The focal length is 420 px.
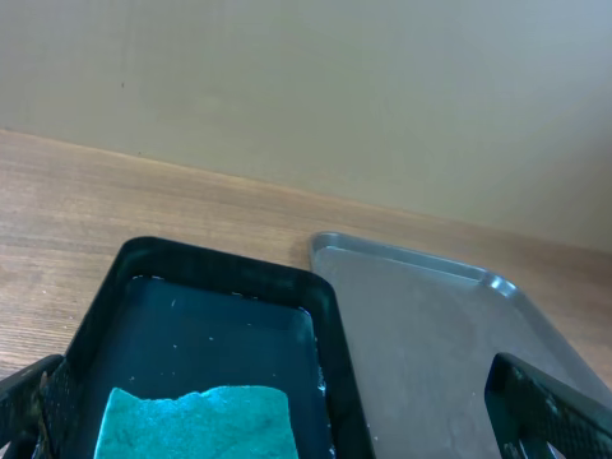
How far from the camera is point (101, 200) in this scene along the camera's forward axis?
1.474ft

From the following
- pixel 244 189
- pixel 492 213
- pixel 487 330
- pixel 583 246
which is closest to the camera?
pixel 487 330

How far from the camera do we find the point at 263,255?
0.460 m

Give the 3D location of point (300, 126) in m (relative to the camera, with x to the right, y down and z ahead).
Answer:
(-0.009, -0.148, 0.600)

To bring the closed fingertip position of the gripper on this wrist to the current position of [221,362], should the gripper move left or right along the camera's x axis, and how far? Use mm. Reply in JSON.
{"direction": "left", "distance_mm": 58}

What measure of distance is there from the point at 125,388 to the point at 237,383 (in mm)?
77

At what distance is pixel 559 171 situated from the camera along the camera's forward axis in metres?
0.735

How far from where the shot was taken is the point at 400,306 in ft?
1.494

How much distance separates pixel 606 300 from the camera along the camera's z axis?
2.169ft

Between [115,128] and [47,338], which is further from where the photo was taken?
[115,128]

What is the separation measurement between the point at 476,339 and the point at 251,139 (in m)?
0.387

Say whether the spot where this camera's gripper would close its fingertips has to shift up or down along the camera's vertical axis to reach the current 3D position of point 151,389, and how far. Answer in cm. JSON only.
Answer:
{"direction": "down", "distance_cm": 7.3}

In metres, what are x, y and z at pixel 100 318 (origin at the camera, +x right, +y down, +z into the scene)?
(-0.143, 0.062, 0.278)

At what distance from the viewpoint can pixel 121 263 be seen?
0.322 m

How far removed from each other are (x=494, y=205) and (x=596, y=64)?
0.254 meters

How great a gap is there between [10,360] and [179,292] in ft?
0.436

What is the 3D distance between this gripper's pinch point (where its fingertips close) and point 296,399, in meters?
0.227

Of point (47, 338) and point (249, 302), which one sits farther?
point (249, 302)

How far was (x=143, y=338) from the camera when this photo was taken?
0.994 ft

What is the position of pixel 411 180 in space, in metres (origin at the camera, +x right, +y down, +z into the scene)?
(0.170, -0.080, 0.687)

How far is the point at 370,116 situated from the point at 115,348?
18.52 inches

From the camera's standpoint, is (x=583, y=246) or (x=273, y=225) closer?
(x=273, y=225)

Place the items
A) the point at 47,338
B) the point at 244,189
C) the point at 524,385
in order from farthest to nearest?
1. the point at 244,189
2. the point at 47,338
3. the point at 524,385

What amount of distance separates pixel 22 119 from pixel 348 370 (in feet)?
1.700

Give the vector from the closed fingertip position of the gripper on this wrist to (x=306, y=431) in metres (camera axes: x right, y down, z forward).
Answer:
(0.007, 0.104, 0.187)

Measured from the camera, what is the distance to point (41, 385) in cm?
8.0

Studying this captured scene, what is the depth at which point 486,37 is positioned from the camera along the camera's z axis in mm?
582
